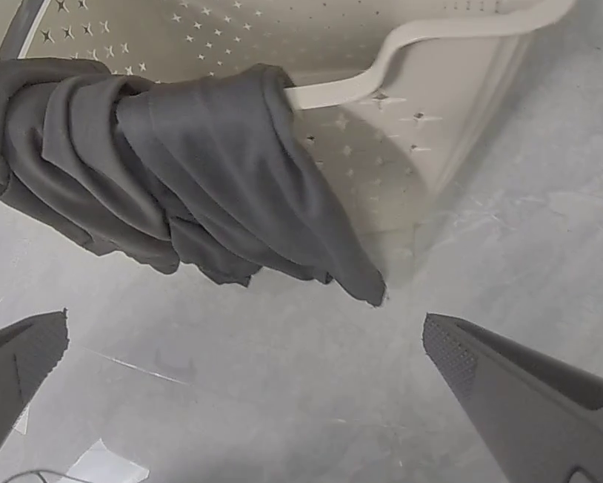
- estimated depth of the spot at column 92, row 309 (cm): 50.7
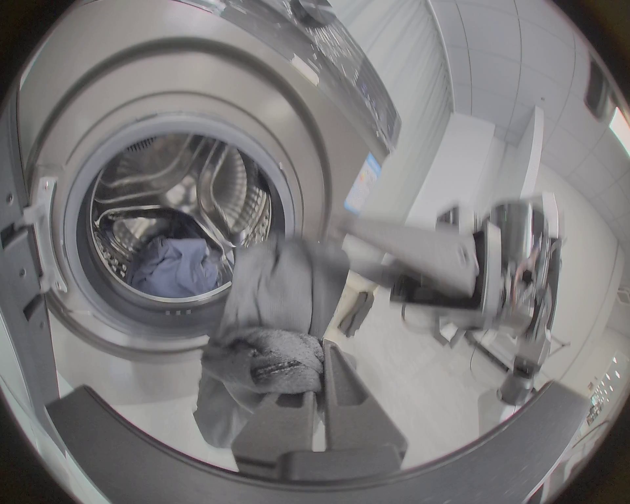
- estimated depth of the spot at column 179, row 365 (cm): 24.8
